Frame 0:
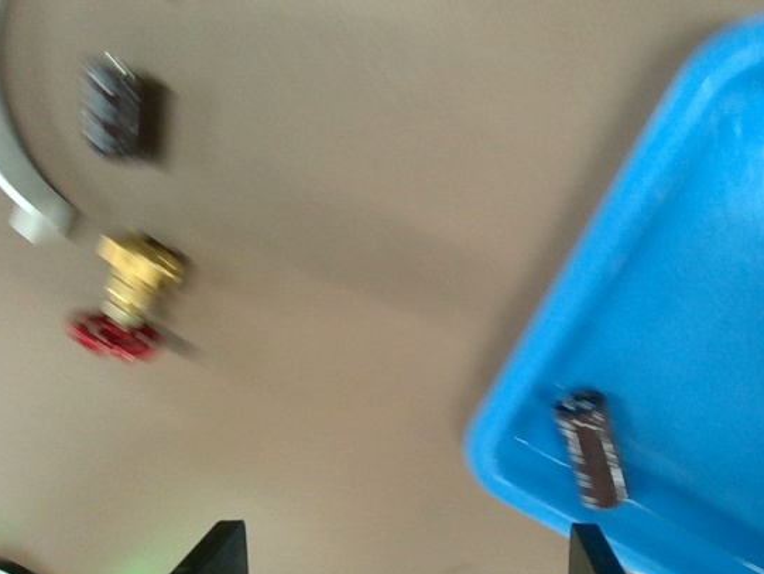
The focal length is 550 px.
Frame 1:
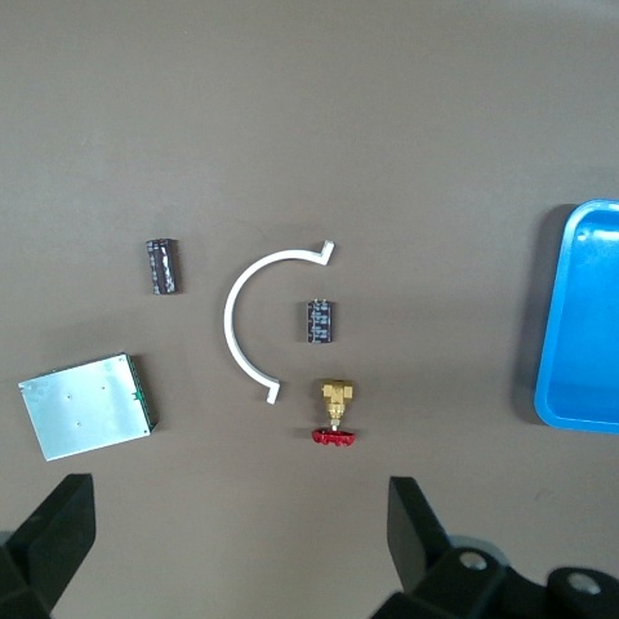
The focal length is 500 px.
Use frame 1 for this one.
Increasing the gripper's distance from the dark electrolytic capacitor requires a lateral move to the right.
